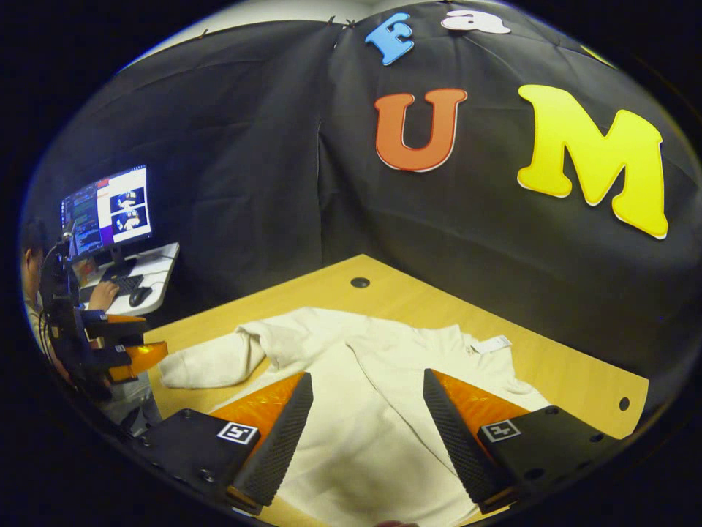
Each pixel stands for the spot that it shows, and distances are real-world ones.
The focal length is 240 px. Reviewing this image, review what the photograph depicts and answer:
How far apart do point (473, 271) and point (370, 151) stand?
52.7 centimetres

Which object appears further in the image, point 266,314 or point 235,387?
point 266,314

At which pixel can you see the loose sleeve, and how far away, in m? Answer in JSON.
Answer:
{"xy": [214, 361], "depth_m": 0.343}

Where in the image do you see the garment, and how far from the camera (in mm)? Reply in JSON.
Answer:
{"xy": [367, 410], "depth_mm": 279}

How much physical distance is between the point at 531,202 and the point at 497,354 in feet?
1.202

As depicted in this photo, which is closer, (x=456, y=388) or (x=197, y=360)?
(x=456, y=388)

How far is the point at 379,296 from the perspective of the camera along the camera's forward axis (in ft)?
2.007

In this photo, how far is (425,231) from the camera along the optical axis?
62.8 centimetres

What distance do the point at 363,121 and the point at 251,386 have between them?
867mm

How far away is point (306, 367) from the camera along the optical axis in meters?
0.365

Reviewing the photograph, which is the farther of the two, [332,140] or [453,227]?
[332,140]

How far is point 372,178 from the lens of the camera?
2.347 feet

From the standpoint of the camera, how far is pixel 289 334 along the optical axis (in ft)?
1.411

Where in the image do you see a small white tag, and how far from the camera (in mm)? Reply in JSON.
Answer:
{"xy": [491, 344], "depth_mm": 409}

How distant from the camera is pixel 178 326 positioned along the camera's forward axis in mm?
444

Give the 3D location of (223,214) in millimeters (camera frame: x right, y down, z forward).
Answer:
(-568, -249, 911)

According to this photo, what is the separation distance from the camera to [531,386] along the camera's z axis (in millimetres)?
271

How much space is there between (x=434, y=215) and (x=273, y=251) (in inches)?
27.56

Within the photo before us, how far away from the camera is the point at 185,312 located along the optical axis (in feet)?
3.167

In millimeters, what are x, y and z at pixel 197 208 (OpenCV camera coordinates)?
(-703, -287, 879)
